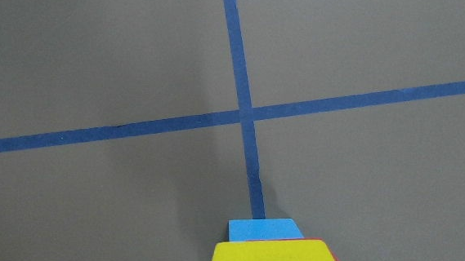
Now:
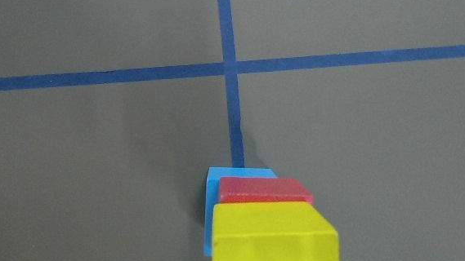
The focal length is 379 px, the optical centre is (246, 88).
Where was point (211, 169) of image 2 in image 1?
[230, 222]
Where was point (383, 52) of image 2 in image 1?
[403, 91]
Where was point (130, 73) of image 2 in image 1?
[143, 126]
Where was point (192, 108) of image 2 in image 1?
[209, 158]
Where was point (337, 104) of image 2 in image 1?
[359, 147]
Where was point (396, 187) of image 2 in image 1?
[424, 230]
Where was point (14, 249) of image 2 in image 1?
out of view
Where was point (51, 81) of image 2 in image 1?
[61, 138]
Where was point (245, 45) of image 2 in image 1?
[260, 90]
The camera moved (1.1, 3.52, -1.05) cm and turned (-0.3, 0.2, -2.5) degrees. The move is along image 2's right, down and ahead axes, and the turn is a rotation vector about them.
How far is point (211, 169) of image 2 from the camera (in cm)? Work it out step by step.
In image 1: (230, 222)
Lens distortion: small
Corrected for the turn = (230, 222) rotated by (0.3, -0.2, 2.5) degrees = (223, 219)
Shift in y = 219 - 169 = 50 px
Pixels from centre = 219 - 88 = 131 px
Depth = (focal length * move down - pixels from centre * move ahead) / shift = (379 * 3.52 - 131 * (-1.05)) / 50 = (1334.08 - (-137.55)) / 50 = 1471.63 / 50 = 29.4 cm
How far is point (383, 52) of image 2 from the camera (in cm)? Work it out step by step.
In image 1: (403, 91)
Lens distortion: small
Corrected for the turn = (403, 91) rotated by (0.3, -0.2, 2.5) degrees = (401, 96)
Shift in y = 96 - 52 = 44 px
Pixels from centre = 96 - 88 = 8 px
Depth = (focal length * move down - pixels from centre * move ahead) / shift = (379 * 3.52 - 8 * (-1.05)) / 44 = (1334.08 - (-8.4)) / 44 = 1342.48 / 44 = 30.5 cm
